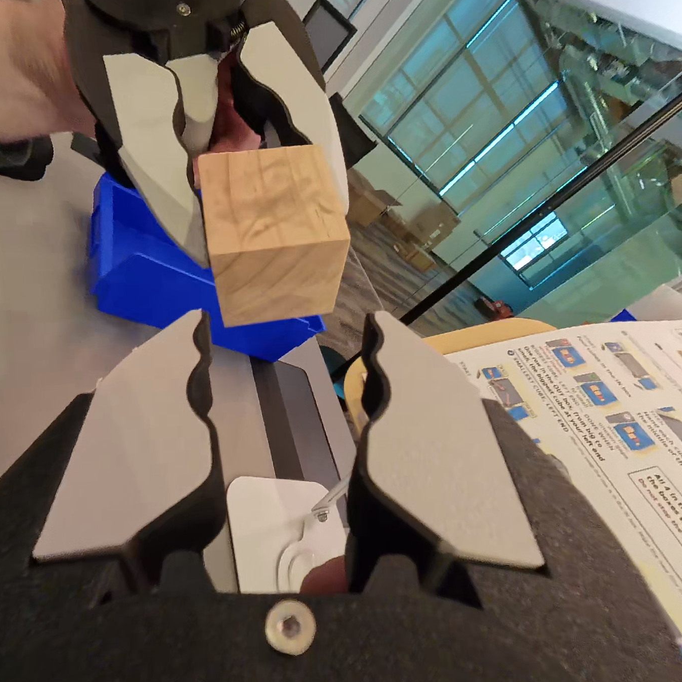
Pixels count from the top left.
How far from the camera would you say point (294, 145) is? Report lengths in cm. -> 18
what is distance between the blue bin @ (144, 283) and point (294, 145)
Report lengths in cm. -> 30
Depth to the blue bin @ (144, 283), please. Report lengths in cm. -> 41
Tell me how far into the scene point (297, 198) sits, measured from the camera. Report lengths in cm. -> 15
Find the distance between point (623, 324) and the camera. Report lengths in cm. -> 47
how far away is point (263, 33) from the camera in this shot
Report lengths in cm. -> 18
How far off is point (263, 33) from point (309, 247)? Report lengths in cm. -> 11
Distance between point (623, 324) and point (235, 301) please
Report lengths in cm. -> 45
